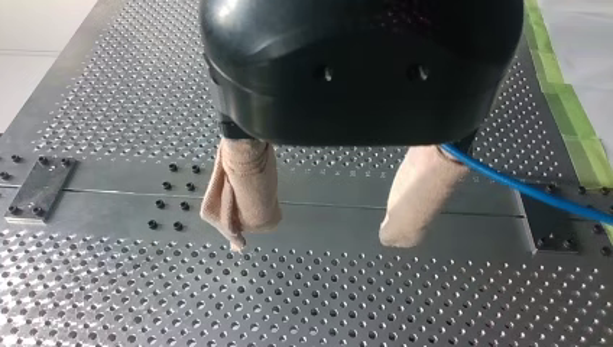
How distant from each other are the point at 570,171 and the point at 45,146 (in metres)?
0.708

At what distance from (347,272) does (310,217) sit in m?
0.085

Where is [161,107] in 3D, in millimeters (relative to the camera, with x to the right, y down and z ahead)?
(-224, -119, 657)

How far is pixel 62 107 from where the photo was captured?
25.74 inches

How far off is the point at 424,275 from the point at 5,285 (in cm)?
45.7

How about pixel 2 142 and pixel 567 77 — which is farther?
pixel 567 77

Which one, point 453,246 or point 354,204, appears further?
point 354,204

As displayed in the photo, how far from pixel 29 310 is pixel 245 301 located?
0.223m

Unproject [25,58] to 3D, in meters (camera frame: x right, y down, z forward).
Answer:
(-1.183, -0.532, 1.817)

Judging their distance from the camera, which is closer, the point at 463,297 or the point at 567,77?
the point at 463,297

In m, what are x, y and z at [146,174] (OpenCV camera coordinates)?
(-0.215, -0.017, 0.575)

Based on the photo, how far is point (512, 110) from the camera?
65.8cm

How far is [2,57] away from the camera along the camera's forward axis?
1.819 meters

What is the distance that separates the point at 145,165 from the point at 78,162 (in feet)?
0.291

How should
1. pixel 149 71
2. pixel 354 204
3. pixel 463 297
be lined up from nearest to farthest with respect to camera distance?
pixel 463 297 < pixel 354 204 < pixel 149 71

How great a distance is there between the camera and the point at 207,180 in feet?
1.869

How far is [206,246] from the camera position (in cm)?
50.8

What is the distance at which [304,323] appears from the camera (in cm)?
45.2

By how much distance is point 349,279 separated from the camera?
1.583 feet

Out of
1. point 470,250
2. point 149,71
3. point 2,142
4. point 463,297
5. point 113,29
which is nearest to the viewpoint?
point 463,297

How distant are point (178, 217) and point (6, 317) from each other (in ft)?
0.653

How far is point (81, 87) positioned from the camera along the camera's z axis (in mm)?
683

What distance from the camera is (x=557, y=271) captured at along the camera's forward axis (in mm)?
491
